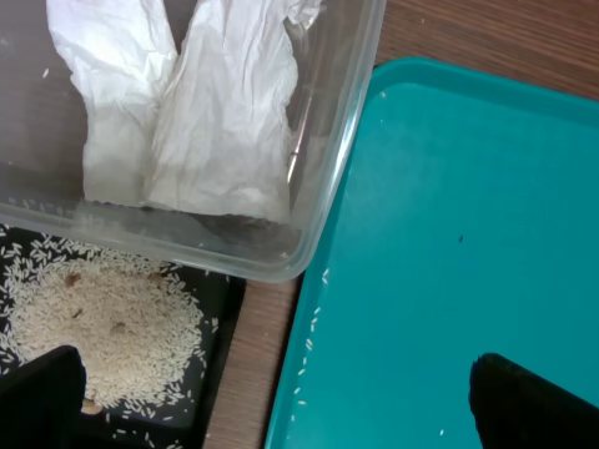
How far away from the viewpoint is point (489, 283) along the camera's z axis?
31.8 cm

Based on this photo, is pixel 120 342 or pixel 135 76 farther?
pixel 120 342

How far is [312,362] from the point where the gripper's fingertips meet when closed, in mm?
229

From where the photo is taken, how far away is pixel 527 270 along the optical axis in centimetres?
32.0

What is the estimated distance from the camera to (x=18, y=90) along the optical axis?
25.7 centimetres

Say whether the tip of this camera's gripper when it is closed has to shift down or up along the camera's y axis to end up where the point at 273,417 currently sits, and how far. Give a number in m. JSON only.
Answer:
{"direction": "down", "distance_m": 0.113}

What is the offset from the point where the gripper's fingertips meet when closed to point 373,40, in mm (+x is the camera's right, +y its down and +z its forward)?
(40, -118, 92)

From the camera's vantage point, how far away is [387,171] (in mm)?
298

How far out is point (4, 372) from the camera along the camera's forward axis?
0.932 ft

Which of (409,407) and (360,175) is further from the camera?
(409,407)

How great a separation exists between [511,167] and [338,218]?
0.440 feet

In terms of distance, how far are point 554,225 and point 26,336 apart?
0.402 m

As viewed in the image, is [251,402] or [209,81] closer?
[209,81]

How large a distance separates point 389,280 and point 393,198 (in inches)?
2.41

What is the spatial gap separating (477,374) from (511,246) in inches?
9.86

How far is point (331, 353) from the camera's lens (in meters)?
0.312

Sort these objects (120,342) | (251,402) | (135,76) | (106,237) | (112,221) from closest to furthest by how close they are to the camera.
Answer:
(106,237) → (112,221) → (135,76) → (120,342) → (251,402)

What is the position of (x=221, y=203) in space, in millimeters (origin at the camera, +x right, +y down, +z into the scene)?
(-46, -12, 239)

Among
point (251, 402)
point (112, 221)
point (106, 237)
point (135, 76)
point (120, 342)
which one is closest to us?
point (106, 237)

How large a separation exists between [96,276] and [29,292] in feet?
0.162

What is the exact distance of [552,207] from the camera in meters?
0.315

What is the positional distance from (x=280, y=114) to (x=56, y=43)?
140mm

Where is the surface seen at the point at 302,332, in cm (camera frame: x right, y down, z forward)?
(0.2, 8.1, 30.6)

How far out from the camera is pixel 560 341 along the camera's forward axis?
0.331m

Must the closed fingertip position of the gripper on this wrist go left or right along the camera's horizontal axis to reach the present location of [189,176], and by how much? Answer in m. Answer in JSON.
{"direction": "left", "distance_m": 0.059}

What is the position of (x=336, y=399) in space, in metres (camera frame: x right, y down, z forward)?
(0.029, 0.137, 0.318)

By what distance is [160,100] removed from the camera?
0.832 feet
